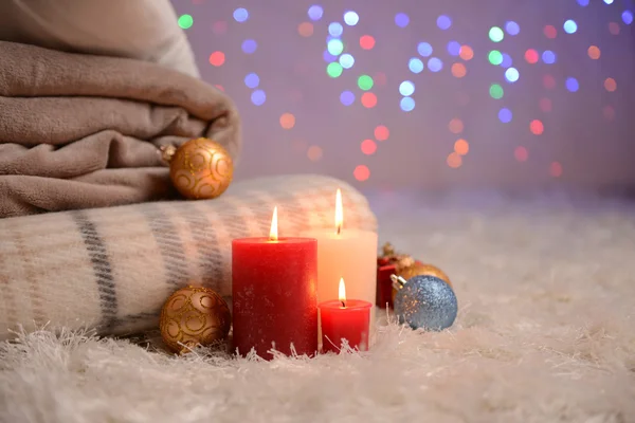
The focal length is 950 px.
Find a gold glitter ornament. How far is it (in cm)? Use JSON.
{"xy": [194, 318], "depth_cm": 75.4}
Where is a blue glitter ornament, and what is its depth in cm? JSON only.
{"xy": [424, 302], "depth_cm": 81.2}
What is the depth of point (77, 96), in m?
0.861
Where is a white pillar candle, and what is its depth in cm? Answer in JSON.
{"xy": [345, 259], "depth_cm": 80.0}
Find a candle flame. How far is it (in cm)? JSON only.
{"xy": [339, 212], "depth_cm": 82.5}
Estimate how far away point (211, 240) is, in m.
0.821
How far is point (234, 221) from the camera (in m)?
0.844
